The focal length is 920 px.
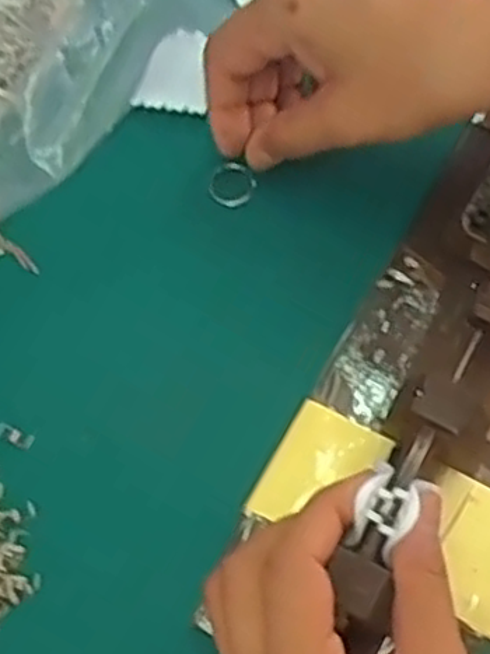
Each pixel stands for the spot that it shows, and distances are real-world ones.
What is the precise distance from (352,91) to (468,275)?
0.316 feet

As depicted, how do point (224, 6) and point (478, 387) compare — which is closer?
point (478, 387)

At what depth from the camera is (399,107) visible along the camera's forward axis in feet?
1.089

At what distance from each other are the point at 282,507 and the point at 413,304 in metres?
0.100

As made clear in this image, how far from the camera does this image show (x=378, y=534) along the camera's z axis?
0.309m

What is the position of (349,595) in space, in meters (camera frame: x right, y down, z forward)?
(0.034, 0.087, 0.293)

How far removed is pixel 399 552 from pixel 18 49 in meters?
0.284

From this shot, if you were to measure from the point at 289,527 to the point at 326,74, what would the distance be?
0.551ft

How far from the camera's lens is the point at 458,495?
0.349m

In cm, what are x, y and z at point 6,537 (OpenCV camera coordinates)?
(-9.1, 8.1, 36.7)

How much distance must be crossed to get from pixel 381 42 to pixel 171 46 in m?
0.142

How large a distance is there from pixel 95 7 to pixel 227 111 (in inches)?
3.95

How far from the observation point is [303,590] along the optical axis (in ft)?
0.935

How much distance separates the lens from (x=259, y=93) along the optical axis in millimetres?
399

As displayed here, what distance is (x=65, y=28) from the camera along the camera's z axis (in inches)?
17.21

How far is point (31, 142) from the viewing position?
1.404 ft

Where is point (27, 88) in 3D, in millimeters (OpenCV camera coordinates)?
(-95, -106, 431)

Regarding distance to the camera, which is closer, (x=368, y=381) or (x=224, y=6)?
(x=368, y=381)

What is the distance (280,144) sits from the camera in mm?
374

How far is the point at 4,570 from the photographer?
1.182 feet
